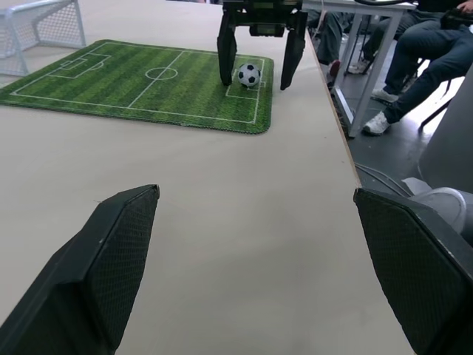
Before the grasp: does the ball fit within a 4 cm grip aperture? yes
